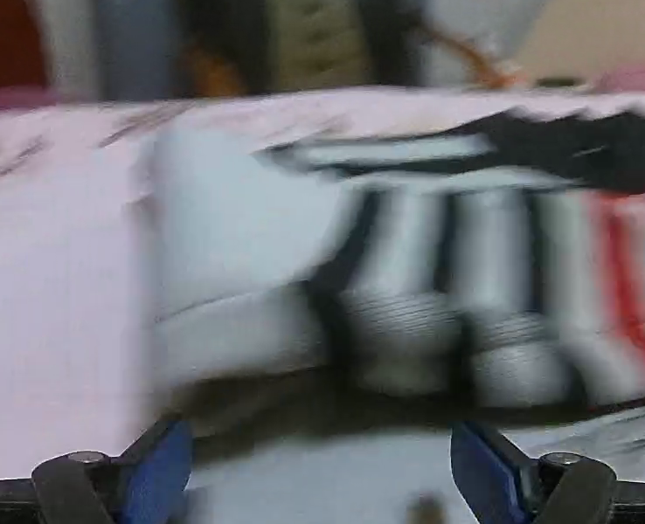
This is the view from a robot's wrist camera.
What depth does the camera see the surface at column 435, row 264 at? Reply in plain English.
The depth is 26.0cm.

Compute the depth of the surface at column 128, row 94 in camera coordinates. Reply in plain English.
Maybe 148.8cm.

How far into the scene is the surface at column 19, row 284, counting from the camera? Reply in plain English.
Looks like 27.2cm.

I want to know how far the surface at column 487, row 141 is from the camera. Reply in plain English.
It's 38.2cm away.

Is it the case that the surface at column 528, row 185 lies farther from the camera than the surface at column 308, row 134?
No.

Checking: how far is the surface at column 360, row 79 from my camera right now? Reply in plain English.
The surface at column 360, row 79 sits about 137.9cm away.

